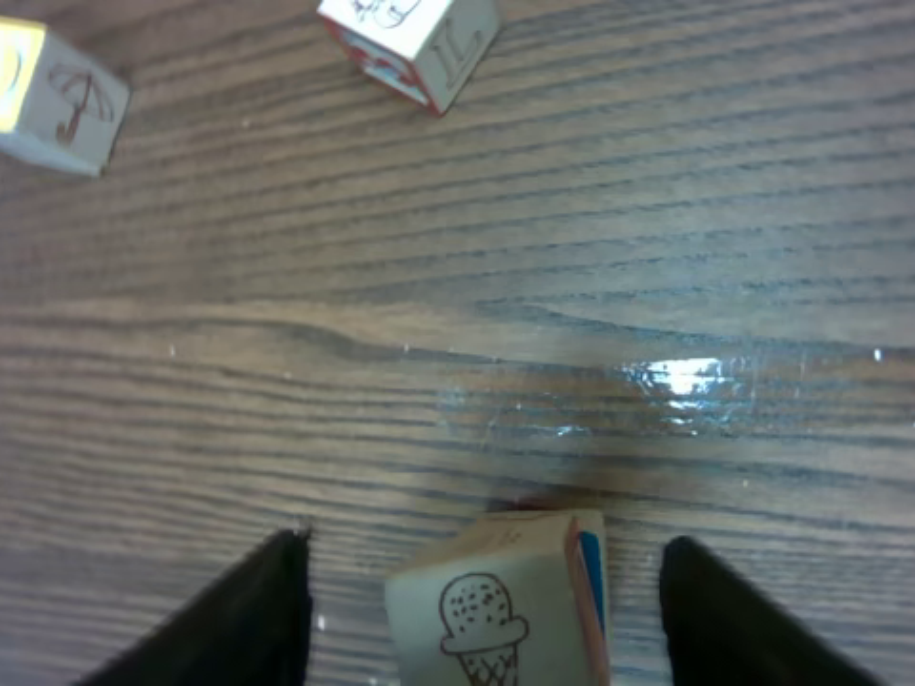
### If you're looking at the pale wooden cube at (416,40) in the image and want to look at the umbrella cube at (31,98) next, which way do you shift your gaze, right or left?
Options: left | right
left

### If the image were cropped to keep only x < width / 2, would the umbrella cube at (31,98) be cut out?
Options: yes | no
no

